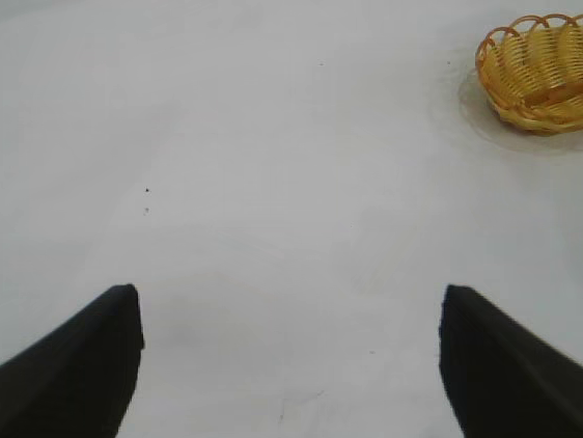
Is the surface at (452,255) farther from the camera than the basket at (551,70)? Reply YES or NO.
NO
